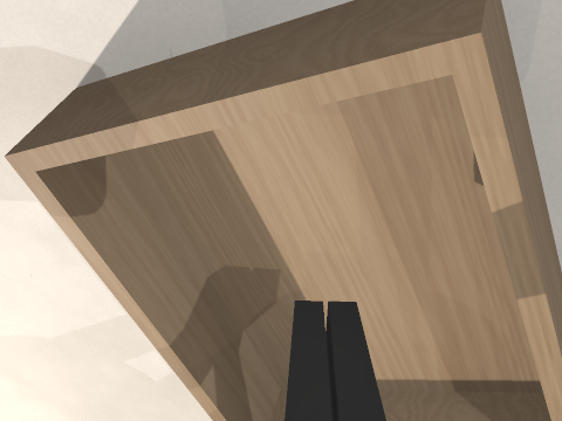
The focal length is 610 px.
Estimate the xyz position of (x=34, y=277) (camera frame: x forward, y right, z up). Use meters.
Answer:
(0.211, -0.085, -0.023)

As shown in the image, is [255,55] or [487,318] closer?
[255,55]

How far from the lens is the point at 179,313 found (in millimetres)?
163

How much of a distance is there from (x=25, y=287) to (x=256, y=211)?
11.0 cm

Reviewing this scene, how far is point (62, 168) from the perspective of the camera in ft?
0.440

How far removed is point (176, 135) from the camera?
10.9 cm

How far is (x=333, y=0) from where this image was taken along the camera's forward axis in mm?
114

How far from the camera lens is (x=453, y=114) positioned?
0.119 metres

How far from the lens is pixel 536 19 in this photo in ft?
0.347

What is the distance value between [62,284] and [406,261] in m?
0.122

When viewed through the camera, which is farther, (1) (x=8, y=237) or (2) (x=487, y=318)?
(1) (x=8, y=237)

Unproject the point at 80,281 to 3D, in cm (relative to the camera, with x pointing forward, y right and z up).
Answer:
(20.3, -6.7, -2.4)

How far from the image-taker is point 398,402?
18.1 centimetres

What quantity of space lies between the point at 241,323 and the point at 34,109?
0.085 metres

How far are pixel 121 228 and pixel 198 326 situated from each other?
1.52 inches

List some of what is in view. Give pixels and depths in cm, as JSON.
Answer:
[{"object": "tray", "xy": [326, 209], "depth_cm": 14.5}]

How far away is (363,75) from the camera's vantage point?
90 mm
